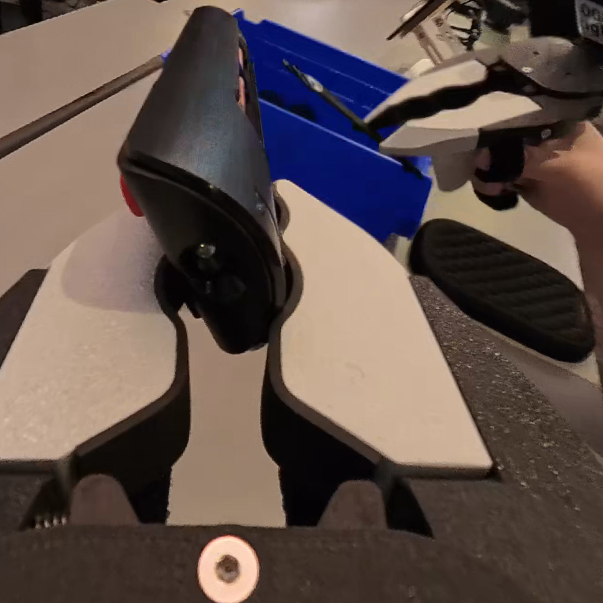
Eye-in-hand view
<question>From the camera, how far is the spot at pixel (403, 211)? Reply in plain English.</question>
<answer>From where the picture was taken, the spot at pixel (403, 211) is about 48.6 centimeters away.</answer>
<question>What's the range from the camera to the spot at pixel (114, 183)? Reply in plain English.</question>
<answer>The estimated depth of the spot at pixel (114, 183) from the camera is 44.9 centimeters.</answer>
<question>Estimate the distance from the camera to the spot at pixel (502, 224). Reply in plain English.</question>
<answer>From the viewpoint of this photo, the spot at pixel (502, 224) is 64.7 centimeters away.</answer>
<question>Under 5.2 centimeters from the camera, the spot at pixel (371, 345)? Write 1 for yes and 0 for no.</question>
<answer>0</answer>
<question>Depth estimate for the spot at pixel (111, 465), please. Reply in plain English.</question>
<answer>The spot at pixel (111, 465) has a depth from the camera of 6.8 centimeters.</answer>
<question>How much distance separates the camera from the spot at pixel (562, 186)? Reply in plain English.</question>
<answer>The distance from the camera to the spot at pixel (562, 186) is 34.9 centimeters.</answer>
